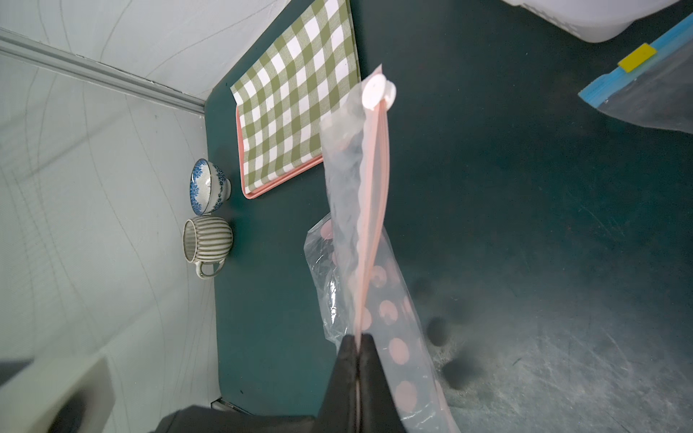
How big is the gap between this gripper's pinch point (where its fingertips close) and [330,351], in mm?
305

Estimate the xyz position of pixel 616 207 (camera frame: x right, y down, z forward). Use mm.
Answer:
(202, -3, 186)

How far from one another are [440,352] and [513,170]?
0.19 metres

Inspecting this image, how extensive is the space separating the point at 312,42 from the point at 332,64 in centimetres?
6.9

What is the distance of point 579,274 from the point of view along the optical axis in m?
0.20

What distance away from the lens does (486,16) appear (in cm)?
24.9

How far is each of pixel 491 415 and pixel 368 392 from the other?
0.25 metres

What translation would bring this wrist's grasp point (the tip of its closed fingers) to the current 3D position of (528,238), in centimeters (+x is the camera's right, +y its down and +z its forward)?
(15.7, -2.8, 12.4)

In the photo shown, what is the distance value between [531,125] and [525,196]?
0.199 ft

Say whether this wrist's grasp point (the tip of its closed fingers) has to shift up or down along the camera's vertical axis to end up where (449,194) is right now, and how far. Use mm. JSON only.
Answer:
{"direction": "up", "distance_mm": 68}

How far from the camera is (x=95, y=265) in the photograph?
1.619 ft

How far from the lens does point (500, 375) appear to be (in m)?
0.23

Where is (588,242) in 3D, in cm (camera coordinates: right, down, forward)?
(18.9, 2.3, 19.5)

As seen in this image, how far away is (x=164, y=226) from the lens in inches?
23.29

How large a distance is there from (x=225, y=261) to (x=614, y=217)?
2.144 ft

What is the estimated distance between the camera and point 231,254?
22.40 inches

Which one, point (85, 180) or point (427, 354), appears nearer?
point (427, 354)

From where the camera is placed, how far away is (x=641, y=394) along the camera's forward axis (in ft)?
0.57

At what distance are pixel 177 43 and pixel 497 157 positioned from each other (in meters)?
0.66

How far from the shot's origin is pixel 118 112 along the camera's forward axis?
56.7 centimetres

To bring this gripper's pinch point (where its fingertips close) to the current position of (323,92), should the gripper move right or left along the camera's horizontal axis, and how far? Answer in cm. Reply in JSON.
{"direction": "left", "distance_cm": 4.7}

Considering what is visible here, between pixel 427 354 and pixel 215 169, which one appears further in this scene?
pixel 215 169

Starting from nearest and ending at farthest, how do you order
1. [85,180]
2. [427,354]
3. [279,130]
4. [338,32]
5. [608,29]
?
[608,29] < [427,354] < [338,32] < [279,130] < [85,180]

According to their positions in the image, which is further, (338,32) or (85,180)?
(85,180)

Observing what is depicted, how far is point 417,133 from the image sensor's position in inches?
11.42

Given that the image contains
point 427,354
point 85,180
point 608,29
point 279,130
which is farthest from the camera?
point 85,180

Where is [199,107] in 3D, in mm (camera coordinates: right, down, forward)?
(-441, -277, 694)
